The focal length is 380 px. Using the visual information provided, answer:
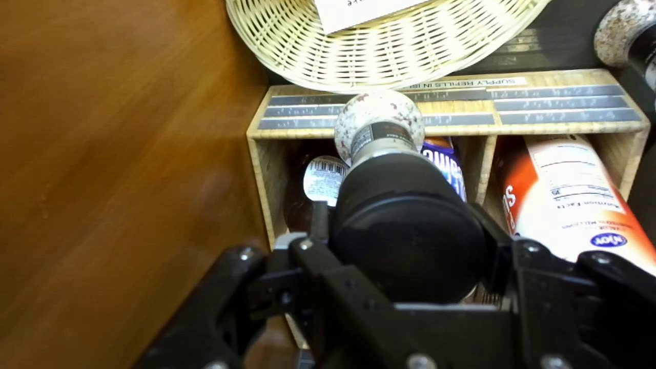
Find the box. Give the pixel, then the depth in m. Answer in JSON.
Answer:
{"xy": [561, 115], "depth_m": 0.270}

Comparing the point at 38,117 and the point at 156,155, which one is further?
the point at 156,155

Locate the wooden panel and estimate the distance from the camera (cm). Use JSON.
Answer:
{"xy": [127, 179], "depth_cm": 17.8}

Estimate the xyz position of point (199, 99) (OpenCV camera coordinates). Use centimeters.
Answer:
(-8.3, -5.5, 24.3)

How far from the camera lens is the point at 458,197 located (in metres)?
0.141

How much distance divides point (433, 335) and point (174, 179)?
0.180 m

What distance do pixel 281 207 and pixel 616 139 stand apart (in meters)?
0.284

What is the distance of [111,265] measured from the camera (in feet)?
0.555

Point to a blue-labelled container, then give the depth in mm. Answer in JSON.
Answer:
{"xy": [445, 161], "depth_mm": 283}

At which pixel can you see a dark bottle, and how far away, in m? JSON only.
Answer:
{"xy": [321, 179], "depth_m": 0.352}

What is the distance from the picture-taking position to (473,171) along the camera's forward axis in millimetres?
320

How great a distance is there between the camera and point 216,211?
265mm

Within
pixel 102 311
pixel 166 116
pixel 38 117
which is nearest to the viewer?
pixel 38 117

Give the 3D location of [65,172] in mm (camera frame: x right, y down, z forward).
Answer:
(-101, -5, 145)

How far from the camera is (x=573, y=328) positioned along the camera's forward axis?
0.258 ft

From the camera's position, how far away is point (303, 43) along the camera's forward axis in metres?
0.312

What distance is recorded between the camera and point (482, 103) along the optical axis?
0.294 metres

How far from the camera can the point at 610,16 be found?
279 mm

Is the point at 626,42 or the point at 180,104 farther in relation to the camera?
the point at 626,42

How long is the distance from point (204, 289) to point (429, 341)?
0.188ft

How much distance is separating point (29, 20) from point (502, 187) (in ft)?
0.984
